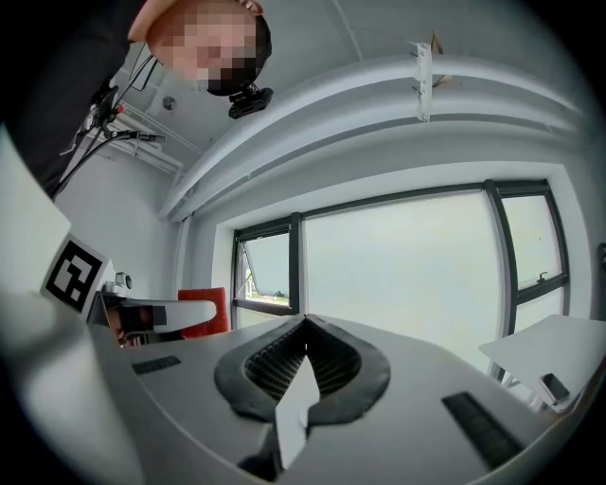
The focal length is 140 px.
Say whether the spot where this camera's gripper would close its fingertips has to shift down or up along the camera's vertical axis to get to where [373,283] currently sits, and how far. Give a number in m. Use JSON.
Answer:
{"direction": "down", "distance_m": 0.249}

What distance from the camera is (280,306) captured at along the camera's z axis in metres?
1.204

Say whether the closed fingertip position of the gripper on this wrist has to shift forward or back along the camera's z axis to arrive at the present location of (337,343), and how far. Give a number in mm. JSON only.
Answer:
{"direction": "back", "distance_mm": 39}

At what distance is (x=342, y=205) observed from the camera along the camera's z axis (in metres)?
1.110

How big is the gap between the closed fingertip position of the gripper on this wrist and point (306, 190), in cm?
94.2

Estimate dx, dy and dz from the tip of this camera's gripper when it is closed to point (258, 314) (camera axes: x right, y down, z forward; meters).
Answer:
(-0.502, 0.732, 1.294)

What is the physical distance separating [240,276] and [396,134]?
1969mm

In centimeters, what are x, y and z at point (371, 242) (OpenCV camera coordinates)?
(49.4, 0.1, 101.5)

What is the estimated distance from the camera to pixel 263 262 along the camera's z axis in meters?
1.632

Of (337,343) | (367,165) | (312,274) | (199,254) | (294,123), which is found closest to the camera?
(337,343)

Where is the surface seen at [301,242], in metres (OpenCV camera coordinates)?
(-0.033, 0.009, 1.234)

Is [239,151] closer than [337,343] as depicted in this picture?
No

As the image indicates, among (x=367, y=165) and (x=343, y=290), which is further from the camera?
(x=343, y=290)

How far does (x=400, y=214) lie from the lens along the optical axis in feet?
3.101

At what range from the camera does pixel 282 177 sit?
1093 mm

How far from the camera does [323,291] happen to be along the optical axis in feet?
3.682

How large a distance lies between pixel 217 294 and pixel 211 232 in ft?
5.545

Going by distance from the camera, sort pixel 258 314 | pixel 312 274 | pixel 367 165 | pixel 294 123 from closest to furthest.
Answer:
pixel 294 123 < pixel 367 165 < pixel 312 274 < pixel 258 314

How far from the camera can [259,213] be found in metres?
1.255

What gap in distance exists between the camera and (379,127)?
65.0cm

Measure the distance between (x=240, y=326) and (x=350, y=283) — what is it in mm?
1385

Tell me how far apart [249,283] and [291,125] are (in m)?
1.695

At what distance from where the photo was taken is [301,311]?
1.091 metres

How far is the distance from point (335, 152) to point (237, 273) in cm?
158.2

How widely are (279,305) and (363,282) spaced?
29.38 inches

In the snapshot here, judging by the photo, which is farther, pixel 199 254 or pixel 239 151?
pixel 199 254

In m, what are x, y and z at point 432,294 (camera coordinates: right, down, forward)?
(0.855, 0.352, 0.748)
